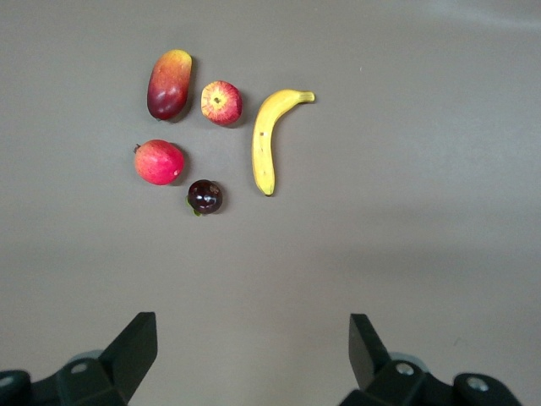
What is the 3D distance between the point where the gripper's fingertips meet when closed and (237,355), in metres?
0.528

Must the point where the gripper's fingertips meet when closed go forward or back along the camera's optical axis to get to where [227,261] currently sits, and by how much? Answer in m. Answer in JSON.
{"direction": "forward", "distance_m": 0.453}

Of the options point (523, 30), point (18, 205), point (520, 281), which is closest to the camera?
point (523, 30)

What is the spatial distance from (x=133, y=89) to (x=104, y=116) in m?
0.074

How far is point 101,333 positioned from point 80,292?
0.093 metres

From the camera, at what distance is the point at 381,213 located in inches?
23.25

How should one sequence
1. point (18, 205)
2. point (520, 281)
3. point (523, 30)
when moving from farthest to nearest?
point (18, 205) → point (520, 281) → point (523, 30)

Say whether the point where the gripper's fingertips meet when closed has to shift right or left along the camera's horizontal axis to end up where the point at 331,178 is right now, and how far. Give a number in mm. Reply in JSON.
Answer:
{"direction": "right", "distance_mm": 115}

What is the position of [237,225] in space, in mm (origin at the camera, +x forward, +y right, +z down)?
(608, -67, 35)

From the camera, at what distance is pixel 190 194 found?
22.18 inches

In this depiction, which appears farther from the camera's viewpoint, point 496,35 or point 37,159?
point 37,159

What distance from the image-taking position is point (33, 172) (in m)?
0.619

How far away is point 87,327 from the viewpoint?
64.9 cm

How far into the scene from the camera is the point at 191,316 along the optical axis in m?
0.634

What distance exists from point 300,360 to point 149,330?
55.5 centimetres

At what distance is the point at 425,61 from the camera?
0.559 meters

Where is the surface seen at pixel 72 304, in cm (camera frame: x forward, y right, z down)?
(64.5, -39.9, 19.3)

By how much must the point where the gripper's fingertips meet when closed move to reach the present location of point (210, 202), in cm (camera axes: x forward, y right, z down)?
(39.7, -9.6, -6.9)

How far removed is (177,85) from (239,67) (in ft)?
0.382

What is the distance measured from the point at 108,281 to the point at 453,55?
0.752 metres

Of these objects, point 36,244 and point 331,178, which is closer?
point 331,178

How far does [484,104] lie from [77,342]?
887 millimetres

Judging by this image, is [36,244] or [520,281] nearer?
[520,281]

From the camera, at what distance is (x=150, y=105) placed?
21.62 inches

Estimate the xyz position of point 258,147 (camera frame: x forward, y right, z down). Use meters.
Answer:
(0.551, -0.025, -0.099)

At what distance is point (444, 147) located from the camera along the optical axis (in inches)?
22.51

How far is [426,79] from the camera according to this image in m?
0.562
